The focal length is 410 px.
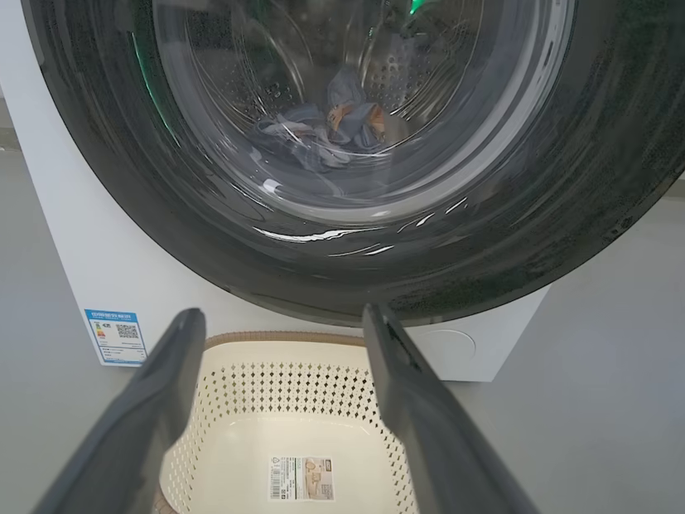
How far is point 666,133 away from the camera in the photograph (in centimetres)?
26.8

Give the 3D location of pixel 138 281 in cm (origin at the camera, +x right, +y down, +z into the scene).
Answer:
(-23.1, 2.9, 43.3)

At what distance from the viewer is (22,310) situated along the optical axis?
1.877ft

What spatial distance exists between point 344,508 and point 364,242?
0.300m

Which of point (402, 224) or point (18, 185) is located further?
point (18, 185)

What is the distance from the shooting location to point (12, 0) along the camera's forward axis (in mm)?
258

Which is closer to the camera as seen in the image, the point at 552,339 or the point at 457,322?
the point at 457,322

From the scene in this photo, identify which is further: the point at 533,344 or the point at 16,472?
the point at 533,344

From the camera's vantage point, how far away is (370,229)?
1.260ft

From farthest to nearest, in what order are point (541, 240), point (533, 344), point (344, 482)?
point (533, 344) → point (344, 482) → point (541, 240)

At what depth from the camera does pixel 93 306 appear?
451 mm

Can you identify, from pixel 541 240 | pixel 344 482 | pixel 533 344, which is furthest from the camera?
pixel 533 344

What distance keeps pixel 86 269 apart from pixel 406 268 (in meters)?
0.345

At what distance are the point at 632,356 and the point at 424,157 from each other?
590 mm

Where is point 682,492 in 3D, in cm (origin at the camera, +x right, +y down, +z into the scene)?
(42.4, 29.3, 53.2)

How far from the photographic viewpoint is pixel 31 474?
413 mm

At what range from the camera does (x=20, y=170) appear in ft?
2.625

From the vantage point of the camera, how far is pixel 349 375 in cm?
50.7

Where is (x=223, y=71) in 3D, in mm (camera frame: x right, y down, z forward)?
(-104, -162, 336)

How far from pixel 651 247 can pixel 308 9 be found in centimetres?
105.4

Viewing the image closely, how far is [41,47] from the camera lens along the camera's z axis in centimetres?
26.1

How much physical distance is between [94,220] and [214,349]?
0.191 m
